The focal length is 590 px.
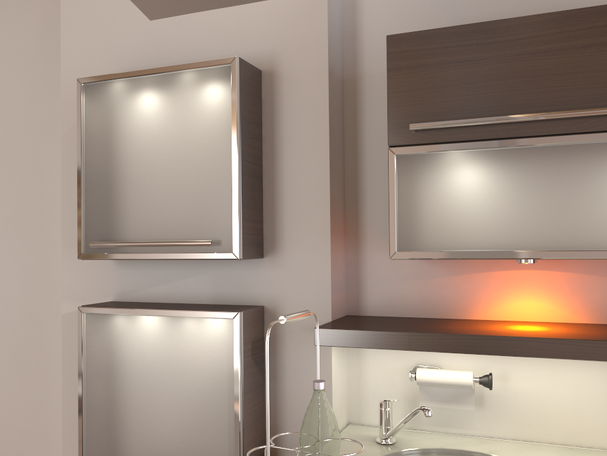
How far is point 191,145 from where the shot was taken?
180cm

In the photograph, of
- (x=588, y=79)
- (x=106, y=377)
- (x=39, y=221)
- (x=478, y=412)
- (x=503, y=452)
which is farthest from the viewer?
(x=39, y=221)

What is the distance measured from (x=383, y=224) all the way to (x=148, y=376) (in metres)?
0.88

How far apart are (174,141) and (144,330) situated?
593mm

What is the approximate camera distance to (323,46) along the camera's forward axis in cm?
182

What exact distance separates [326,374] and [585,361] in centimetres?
74

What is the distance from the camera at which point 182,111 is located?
71.4 inches

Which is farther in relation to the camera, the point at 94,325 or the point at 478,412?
the point at 94,325

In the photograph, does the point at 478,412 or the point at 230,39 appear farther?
the point at 230,39

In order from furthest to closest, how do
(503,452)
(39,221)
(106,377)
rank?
(39,221), (106,377), (503,452)

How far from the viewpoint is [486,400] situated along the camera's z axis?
176 cm

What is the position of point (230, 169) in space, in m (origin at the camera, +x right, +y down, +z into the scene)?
(-0.21, -0.17, 1.75)

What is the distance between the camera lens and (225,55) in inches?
76.5

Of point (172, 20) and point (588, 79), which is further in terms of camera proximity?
point (172, 20)

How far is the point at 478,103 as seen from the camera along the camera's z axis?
1481 millimetres

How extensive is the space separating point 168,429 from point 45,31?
65.8 inches

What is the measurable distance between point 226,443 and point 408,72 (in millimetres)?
1170

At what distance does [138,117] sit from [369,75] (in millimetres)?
748

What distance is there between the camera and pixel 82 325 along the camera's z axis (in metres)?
1.94

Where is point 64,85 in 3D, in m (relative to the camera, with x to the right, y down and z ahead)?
(-0.88, -0.53, 2.20)

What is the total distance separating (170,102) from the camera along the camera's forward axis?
1.83 metres

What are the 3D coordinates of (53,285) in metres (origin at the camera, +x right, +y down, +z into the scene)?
(-1.01, 0.23, 2.39)

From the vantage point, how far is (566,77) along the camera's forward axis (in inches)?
55.3
